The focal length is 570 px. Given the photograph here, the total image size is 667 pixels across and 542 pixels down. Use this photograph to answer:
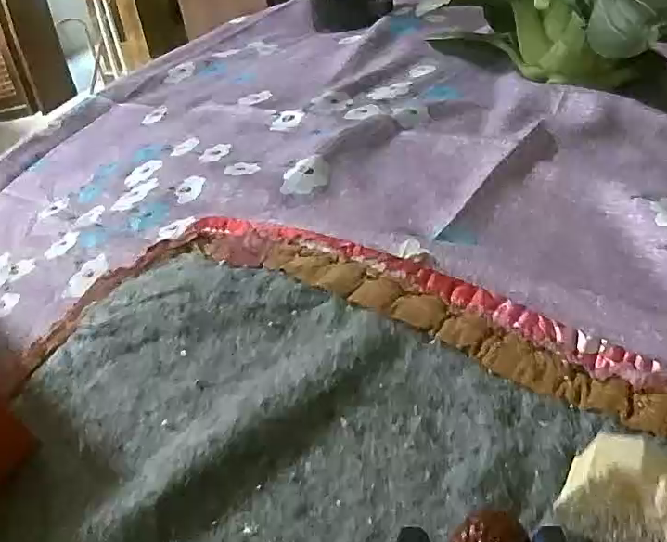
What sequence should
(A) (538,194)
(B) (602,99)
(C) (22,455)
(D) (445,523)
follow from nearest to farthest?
1. (D) (445,523)
2. (C) (22,455)
3. (A) (538,194)
4. (B) (602,99)

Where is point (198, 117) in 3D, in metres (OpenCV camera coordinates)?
(-0.091, -0.103, 0.364)

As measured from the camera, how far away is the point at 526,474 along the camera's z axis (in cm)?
12.4

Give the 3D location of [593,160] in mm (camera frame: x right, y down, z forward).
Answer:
(111, -54, 233)

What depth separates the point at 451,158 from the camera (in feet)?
0.830

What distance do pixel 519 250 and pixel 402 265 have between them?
45 mm

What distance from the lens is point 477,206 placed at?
0.219 meters

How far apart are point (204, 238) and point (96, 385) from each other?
74 mm

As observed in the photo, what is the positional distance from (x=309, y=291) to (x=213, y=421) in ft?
0.172

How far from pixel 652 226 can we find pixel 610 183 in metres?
0.037

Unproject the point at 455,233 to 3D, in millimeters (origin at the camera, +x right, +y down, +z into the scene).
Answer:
(44, -14, 207)

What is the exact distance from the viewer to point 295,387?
15.6 centimetres

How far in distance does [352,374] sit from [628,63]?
0.801 ft

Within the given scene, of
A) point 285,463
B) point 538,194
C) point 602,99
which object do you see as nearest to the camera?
point 285,463

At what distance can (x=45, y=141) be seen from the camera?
41.3 cm

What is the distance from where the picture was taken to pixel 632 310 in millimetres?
153

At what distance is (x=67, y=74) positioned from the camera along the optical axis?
3.461m

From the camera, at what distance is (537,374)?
14.2 centimetres

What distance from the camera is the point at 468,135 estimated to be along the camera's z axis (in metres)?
0.267

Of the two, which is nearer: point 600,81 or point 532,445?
point 532,445

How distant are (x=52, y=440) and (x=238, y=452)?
7.4cm

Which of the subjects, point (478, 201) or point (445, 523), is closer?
point (445, 523)

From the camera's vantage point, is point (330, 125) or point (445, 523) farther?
point (330, 125)
